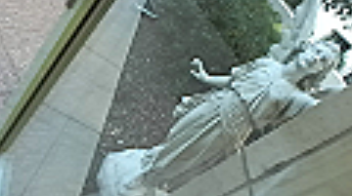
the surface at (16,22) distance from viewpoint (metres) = 1.707
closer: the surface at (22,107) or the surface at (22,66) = surface at (22,107)
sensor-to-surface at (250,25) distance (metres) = 0.413
